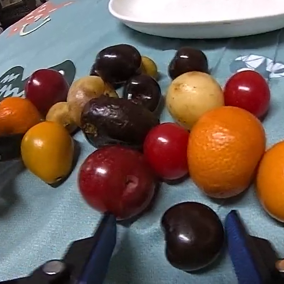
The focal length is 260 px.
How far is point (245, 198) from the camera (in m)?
0.130
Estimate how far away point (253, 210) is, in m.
0.124
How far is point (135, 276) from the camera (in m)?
0.115
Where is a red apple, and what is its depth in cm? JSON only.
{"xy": [117, 181], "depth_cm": 11.9}
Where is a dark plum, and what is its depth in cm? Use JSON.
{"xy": [192, 236], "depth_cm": 10.3}
